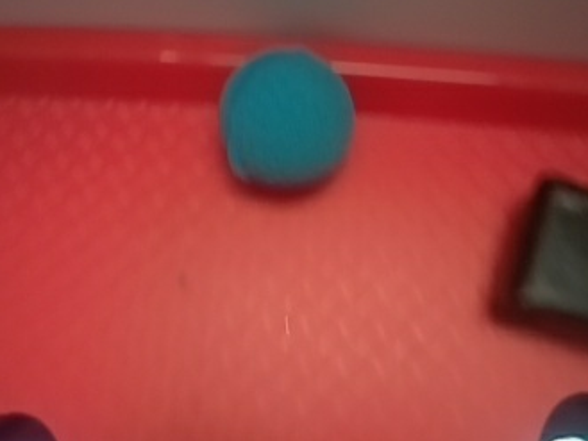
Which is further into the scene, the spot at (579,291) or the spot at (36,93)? That's the spot at (36,93).
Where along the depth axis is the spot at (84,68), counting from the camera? Depth: 7.6 inches.
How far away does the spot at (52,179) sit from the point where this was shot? Looks like 7.5 inches.
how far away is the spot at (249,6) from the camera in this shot I'd estimate 7.2 inches.
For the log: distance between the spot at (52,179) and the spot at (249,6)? Somewhere around 3.3 inches.
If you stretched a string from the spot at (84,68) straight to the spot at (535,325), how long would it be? approx 6.5 inches
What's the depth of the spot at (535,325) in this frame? Roughly 7.2 inches.
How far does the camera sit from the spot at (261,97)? 6.7 inches.
